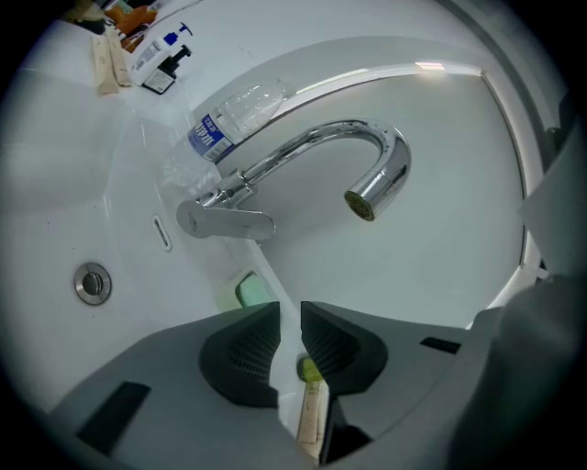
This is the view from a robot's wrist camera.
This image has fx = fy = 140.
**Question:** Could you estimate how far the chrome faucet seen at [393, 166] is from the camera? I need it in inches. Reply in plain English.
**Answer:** Seen from the camera, the chrome faucet seen at [393, 166] lies at a depth of 2.7 inches.

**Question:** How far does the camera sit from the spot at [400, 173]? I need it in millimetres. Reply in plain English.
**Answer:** The camera sees the spot at [400, 173] at a depth of 68 millimetres.

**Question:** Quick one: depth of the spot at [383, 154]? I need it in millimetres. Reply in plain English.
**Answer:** The estimated depth of the spot at [383, 154] from the camera is 75 millimetres.

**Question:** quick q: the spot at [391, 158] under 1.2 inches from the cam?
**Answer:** No

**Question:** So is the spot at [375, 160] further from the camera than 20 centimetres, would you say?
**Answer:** Yes

